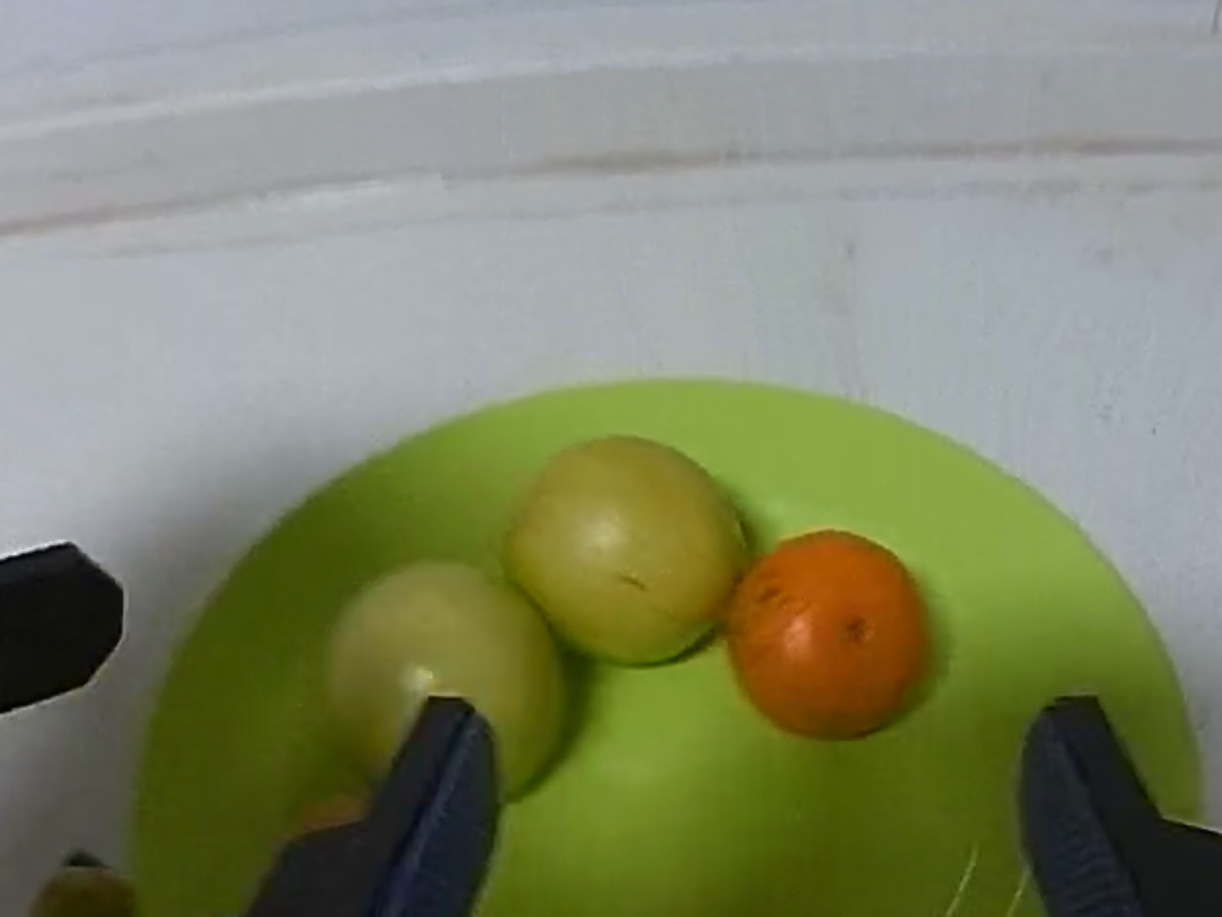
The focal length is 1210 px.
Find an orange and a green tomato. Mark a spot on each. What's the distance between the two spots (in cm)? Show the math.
Orange: at (822, 626), depth ≈ 23.6 cm
Green tomato: at (431, 626), depth ≈ 21.9 cm
Difference in the image plane ≈ 7.4 cm
Depth difference = 23.6 − 21.9 = 1.7 cm
Straight-line distance = √(difference in the image plane² + depth difference²) = √(7.4² + 1.7²) = 7.6 cm
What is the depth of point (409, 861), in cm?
9.1
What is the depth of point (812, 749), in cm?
24.6
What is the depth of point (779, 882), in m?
0.222
